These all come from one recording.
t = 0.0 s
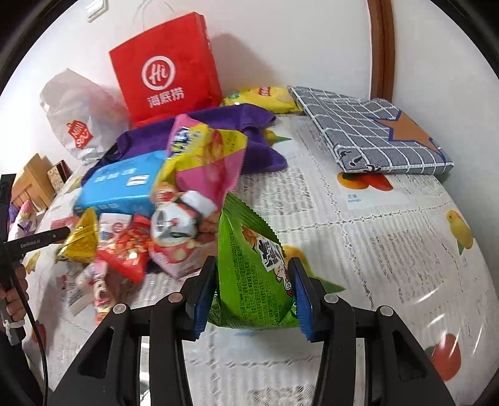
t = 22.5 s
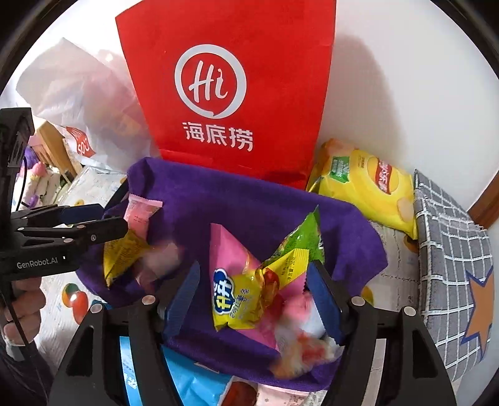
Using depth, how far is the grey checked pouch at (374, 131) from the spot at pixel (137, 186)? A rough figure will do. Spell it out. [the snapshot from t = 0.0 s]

three hundred seventy-one millimetres

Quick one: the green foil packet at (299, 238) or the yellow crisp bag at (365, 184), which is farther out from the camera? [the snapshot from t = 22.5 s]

the yellow crisp bag

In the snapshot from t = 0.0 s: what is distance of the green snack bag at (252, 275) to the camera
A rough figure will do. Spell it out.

eighty-eight millimetres

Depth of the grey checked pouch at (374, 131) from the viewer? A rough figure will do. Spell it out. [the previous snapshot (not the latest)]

two hundred seventy-three millimetres

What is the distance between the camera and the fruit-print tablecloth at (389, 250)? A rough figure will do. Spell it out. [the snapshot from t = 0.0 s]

one hundred forty-eight millimetres

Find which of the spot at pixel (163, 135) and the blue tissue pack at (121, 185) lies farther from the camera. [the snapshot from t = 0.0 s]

the spot at pixel (163, 135)

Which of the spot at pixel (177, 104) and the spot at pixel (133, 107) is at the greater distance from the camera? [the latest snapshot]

the spot at pixel (133, 107)

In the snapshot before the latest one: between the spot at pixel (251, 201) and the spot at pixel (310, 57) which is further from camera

the spot at pixel (310, 57)

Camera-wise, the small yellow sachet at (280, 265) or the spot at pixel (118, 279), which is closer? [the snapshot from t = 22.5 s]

the small yellow sachet at (280, 265)

